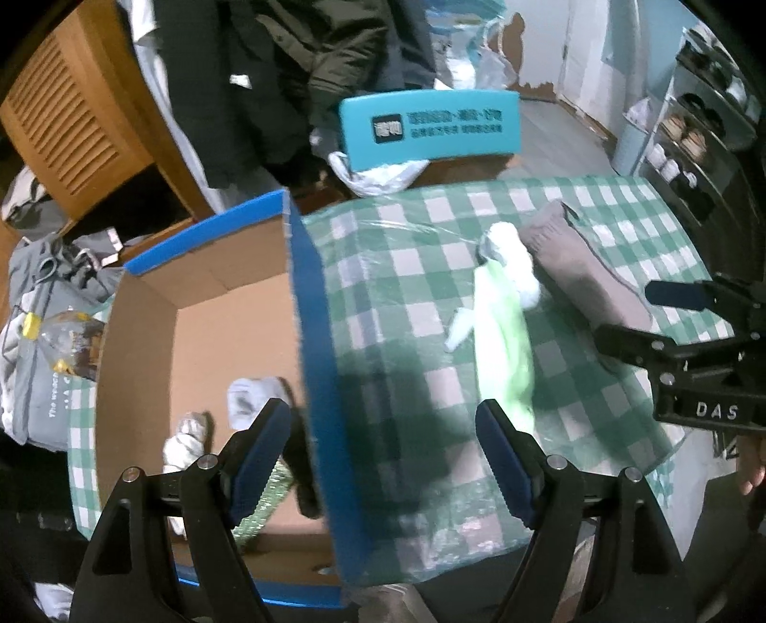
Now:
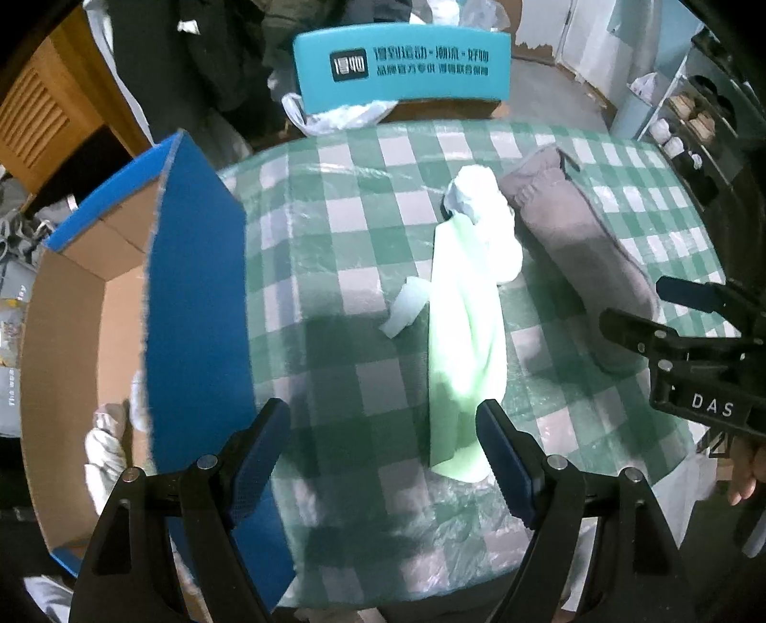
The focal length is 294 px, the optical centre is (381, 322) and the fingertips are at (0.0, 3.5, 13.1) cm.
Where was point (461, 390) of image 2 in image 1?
[500, 392]
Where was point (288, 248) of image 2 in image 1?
[366, 287]
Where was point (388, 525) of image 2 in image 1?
[453, 497]
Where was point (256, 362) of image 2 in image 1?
[345, 373]
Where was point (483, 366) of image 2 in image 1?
[515, 373]
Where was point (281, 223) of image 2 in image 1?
[356, 268]
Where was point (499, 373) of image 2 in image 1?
[528, 376]
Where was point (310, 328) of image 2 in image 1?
[389, 345]
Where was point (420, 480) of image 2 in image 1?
[476, 457]
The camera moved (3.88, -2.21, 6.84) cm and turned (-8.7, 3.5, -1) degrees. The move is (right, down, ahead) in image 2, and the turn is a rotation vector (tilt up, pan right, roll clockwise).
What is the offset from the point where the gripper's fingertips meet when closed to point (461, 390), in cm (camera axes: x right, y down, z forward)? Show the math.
Same point in image 1: (500, 392)
Lens distortion: too large to triangulate
Estimated depth ≈ 18.2 cm
Right of the camera ≈ 5.2 cm
Down from the camera ≈ 4.4 cm
Offset = (right, down, depth) - fingertips = (5.2, 4.4, 18.2) - (0.0, 3.5, 13.1) = (5.2, 0.9, 5.1) cm
Between the fingers? no
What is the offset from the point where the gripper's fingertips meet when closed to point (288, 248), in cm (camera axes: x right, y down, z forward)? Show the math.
Same point in image 1: (366, 287)
Lens distortion: too large to triangulate
Estimated depth ≈ 21.0 cm
Right of the camera ≈ -7.0 cm
Down from the camera ≈ -5.6 cm
Offset = (right, down, depth) - fingertips = (-7.0, -5.6, 21.0) - (0.0, 3.5, 13.1) = (-7.0, -9.1, 7.9) cm
Between the fingers? no
